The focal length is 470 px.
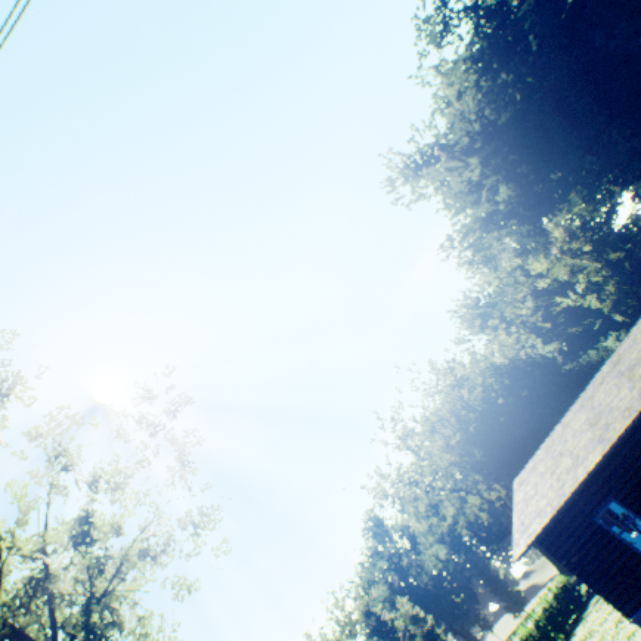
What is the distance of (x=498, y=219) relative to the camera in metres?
47.0

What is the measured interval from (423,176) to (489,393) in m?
20.6

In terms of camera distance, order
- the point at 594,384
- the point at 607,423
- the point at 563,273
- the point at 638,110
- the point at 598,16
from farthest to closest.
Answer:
1. the point at 563,273
2. the point at 638,110
3. the point at 598,16
4. the point at 594,384
5. the point at 607,423

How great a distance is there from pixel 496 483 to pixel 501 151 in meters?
29.5

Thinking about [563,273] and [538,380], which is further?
[563,273]

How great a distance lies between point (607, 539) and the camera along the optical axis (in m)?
17.1

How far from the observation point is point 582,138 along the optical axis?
124ft

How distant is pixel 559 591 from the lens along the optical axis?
135 ft

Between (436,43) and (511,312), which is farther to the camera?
(511,312)

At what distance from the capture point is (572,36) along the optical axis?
34.5 metres

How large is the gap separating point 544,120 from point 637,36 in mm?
6886

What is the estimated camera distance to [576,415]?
69.4 feet

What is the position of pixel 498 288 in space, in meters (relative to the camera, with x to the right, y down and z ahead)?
(20.80, -3.67, 59.03)

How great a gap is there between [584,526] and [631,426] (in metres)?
4.30

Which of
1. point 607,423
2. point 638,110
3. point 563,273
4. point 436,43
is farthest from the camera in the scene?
point 563,273

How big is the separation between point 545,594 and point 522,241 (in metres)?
28.5

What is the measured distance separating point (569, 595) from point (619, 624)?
1926cm

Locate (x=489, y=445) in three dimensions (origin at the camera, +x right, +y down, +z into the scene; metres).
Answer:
(14.72, 11.17, 43.47)

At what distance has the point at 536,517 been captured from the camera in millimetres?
18093

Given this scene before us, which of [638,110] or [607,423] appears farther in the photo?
[638,110]

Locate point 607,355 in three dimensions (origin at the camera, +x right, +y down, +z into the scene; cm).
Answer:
(2512, 318, 4475)

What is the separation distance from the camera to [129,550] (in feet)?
60.1

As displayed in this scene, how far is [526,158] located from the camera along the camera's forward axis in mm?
39191
